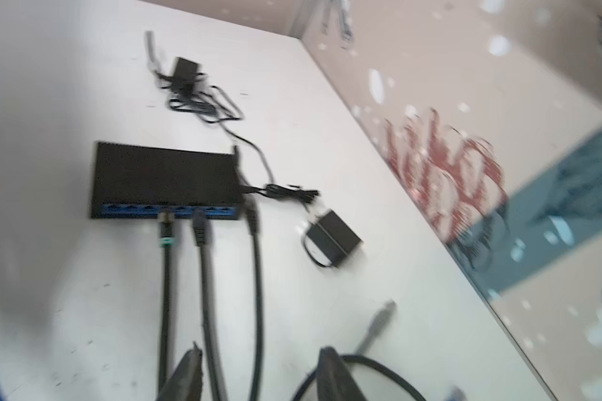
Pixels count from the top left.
Question: From the jaws, how far left or right is the black network switch near (162, 175)?
Answer: left 9.1 cm

Question: How far past the fingertips, in the pointing direction, is the black network switch near (162, 175)?
Answer: 21.4 cm

